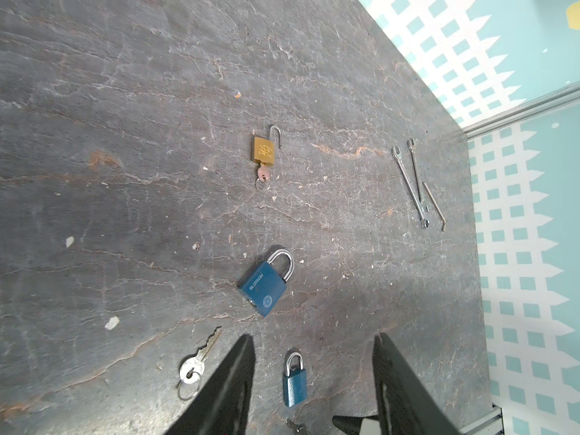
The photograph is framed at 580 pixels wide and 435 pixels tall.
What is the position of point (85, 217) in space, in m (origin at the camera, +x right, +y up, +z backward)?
(-0.143, 0.000, -0.186)

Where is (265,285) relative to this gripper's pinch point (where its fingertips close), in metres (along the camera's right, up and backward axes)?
(-0.030, -0.013, -0.145)

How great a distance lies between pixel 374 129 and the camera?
1.368ft

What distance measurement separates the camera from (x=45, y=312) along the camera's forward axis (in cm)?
16.9

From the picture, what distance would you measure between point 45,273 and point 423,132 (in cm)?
63.1

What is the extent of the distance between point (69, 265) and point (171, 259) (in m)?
0.06

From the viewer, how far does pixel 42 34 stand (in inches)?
7.35

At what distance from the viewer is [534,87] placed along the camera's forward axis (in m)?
0.58

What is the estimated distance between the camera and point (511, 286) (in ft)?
1.94

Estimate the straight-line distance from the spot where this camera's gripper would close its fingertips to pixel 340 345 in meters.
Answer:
0.23

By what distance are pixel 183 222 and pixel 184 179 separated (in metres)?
0.04

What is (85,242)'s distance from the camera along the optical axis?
18.4 centimetres

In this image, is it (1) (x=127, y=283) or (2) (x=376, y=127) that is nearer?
(1) (x=127, y=283)

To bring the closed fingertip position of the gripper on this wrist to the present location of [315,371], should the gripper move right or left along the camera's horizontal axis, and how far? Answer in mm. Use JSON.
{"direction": "right", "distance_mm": 22}

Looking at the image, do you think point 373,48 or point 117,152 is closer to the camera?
point 117,152

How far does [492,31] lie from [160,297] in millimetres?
765

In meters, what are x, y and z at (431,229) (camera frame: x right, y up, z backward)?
(0.300, -0.024, -0.488)

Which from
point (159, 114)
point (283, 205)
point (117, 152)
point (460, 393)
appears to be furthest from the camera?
point (460, 393)

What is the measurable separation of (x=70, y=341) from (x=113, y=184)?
10.2cm

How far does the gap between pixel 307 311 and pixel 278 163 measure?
0.16 m

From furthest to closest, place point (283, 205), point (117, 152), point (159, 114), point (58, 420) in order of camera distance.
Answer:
point (283, 205), point (159, 114), point (117, 152), point (58, 420)

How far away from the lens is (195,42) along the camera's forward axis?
0.25 metres

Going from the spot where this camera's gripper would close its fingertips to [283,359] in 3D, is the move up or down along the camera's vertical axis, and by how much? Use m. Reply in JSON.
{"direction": "down", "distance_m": 0.088}

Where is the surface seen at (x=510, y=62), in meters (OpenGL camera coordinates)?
(0.544, 0.358, -0.539)

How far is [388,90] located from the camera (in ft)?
1.53

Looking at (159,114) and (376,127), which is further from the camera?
(376,127)

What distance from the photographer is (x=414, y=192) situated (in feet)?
1.51
